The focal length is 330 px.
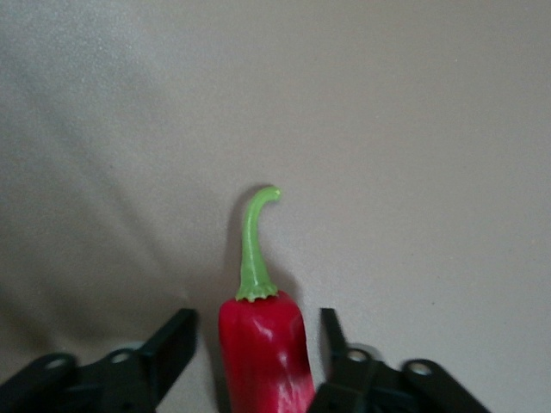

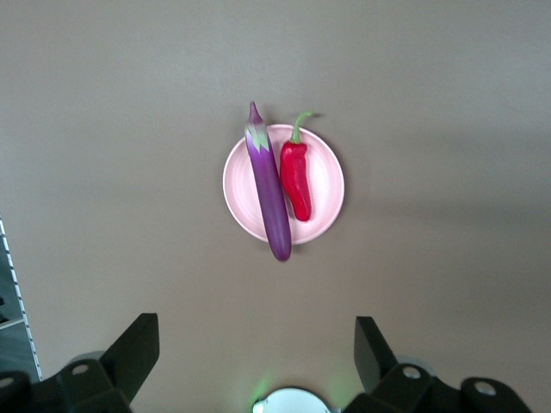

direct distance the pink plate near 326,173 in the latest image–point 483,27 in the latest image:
0.288m
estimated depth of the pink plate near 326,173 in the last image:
0.536m
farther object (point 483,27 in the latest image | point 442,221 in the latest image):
point 442,221 in the latest image
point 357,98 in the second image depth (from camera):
0.501m
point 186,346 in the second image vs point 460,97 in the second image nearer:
point 460,97 in the second image
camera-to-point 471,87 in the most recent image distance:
0.469m
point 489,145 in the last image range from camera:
0.488m
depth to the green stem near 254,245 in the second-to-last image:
0.142m
